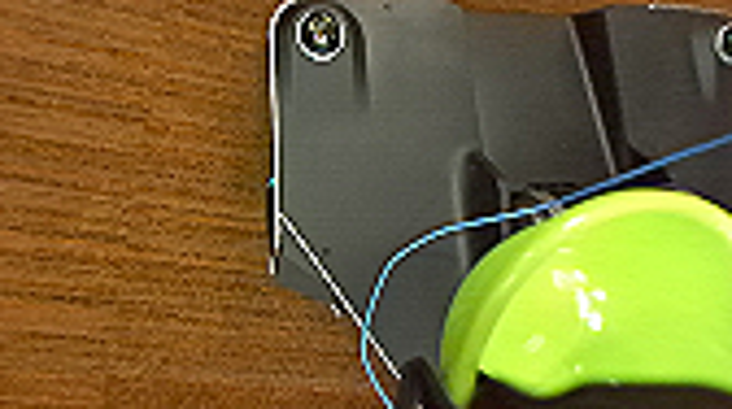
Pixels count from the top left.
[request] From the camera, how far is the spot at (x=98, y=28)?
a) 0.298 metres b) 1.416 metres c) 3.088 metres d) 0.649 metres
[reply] d)
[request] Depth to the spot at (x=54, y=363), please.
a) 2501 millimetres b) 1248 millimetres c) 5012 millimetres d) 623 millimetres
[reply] d)
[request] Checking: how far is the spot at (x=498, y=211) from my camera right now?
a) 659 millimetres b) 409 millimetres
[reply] b)
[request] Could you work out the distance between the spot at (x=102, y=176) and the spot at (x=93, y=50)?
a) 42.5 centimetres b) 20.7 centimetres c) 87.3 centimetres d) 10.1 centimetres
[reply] b)
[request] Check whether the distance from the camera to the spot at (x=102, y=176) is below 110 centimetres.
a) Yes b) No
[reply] a)
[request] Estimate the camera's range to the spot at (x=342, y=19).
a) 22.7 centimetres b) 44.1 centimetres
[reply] b)
